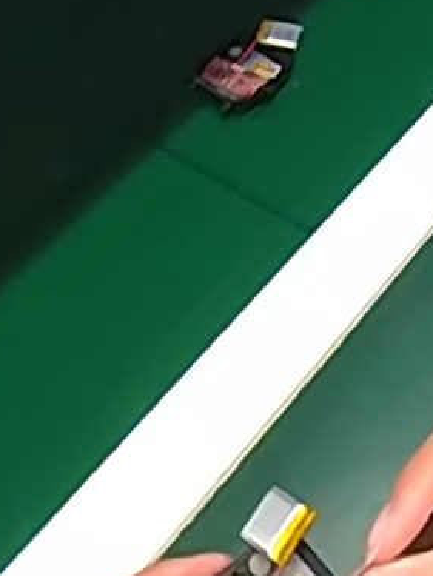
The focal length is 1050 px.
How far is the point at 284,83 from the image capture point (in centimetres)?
51.4

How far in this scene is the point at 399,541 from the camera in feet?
1.012

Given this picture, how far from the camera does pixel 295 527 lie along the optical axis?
33.2 cm

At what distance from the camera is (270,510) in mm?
340

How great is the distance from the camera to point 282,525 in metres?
0.333

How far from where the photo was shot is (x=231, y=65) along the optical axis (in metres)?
0.518

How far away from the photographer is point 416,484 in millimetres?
308

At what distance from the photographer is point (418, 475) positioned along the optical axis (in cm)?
30.9
